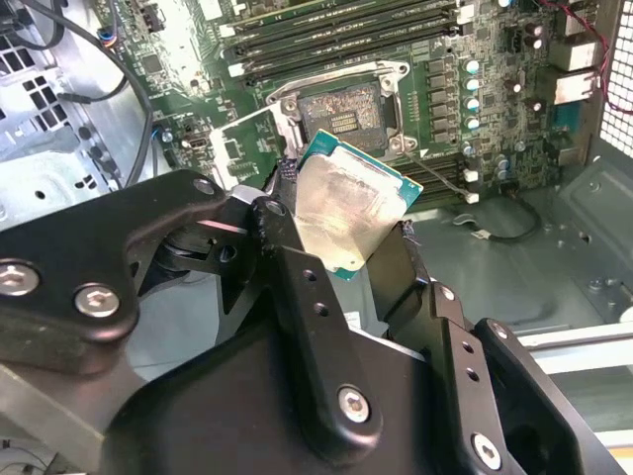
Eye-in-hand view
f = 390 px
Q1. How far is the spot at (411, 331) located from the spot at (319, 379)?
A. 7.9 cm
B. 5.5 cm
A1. B

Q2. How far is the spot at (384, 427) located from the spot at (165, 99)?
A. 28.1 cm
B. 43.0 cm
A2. A

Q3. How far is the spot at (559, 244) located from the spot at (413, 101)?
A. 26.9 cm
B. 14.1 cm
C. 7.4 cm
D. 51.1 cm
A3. B

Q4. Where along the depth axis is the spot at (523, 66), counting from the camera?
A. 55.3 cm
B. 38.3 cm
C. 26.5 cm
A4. C

